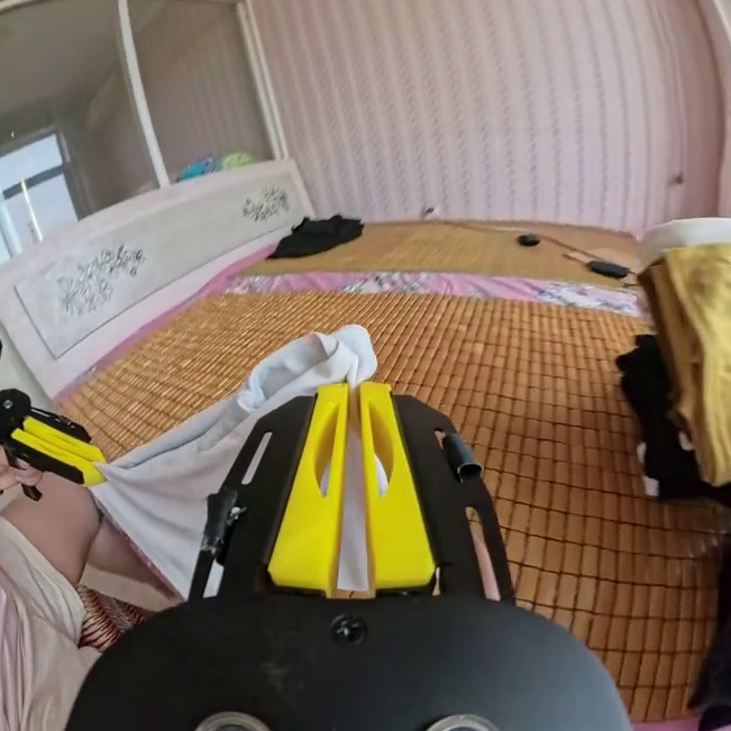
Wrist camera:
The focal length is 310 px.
Query: How far does the spot at pixel [185, 121] lie from the point of view of this shot?
1. 2.7 m
2. 1.8 m
3. 3.9 m
Result: 2. 1.8 m
Query: Give the 3D distance separating the spot at pixel [185, 121] and the spot at pixel [524, 197].
1. 2.5 m
2. 10.7 m
3. 5.2 m
Result: 1. 2.5 m
Query: Which is nearer to the camera, would you say: the spot at pixel [450, 500] or the spot at pixel [232, 119]?
1. the spot at pixel [450, 500]
2. the spot at pixel [232, 119]
Result: 1. the spot at pixel [450, 500]
